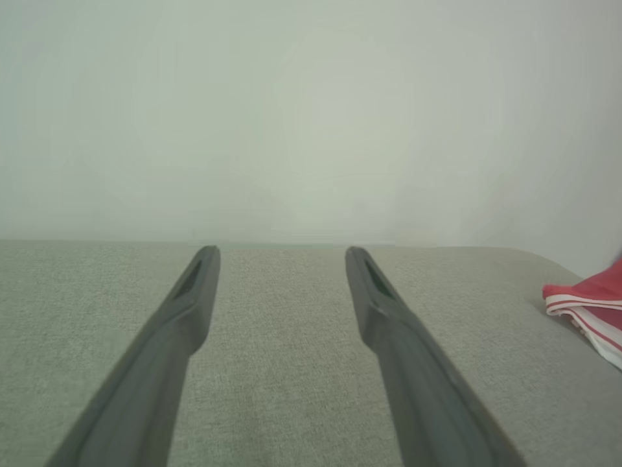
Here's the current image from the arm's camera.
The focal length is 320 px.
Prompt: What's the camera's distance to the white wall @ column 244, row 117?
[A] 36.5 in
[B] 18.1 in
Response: B

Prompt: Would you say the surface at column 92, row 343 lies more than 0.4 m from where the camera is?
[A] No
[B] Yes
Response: A

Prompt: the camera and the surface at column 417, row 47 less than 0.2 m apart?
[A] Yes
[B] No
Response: B

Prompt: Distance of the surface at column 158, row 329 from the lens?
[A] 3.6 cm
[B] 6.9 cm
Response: B

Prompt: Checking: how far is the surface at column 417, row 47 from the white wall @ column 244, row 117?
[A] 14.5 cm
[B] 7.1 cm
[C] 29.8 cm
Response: C

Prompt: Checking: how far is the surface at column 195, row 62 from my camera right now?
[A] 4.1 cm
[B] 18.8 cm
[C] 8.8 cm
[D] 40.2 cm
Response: D

